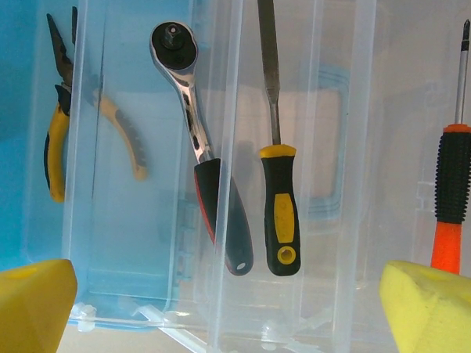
If I tell a helper to swap the yellow-black file at (277, 174) with the ratchet at (198, 142), in which direction would they carry the ratchet at (198, 142) across the image, left or right?
Right
Someone ordered these by distance from the lens, farthest first: the yellow-black file at (277, 174), then the pliers at (57, 131). Is that wrong or correct?
Wrong
Trimming the image from the top edge downward, which of the orange-black screwdriver at (453, 185) or the pliers at (57, 131) stays visible longer?
The orange-black screwdriver
To stop the ratchet at (198, 142) from being pushed sideways into the yellow-black file at (277, 174), which side of the ratchet at (198, 142) should a stopper go on, right or left, as the camera sees it?
Right
Moving at the same steady speed straight from the camera, which could the gripper reach last, the pliers at (57, 131) or the yellow-black file at (277, 174)?
The pliers
Sweeping across the picture rightward, which of the orange-black screwdriver at (453, 185) or the pliers at (57, 131) gets touched first?
The pliers
